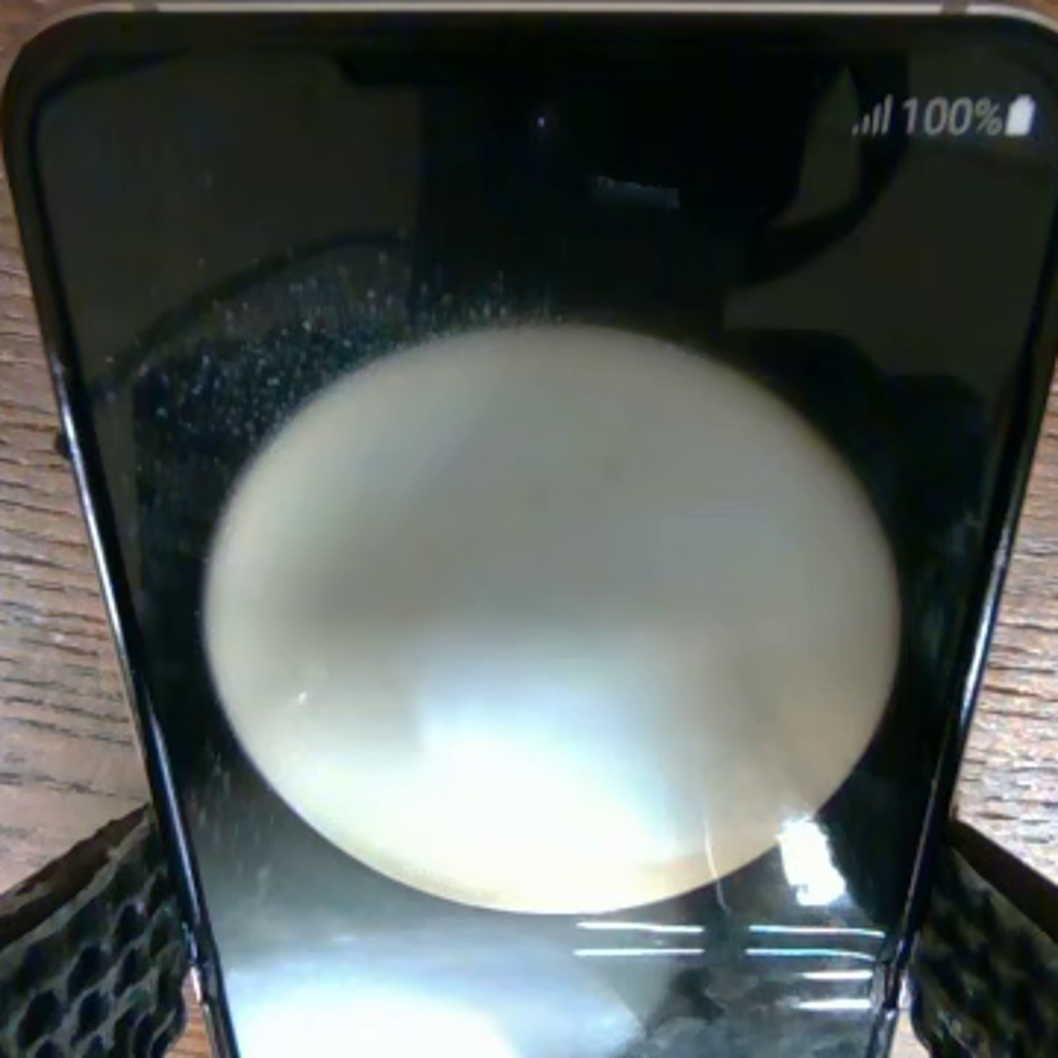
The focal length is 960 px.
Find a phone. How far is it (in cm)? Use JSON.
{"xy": [551, 295], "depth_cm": 6.6}
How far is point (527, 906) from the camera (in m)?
0.087
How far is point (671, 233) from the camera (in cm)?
6.5
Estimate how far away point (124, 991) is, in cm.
7.9
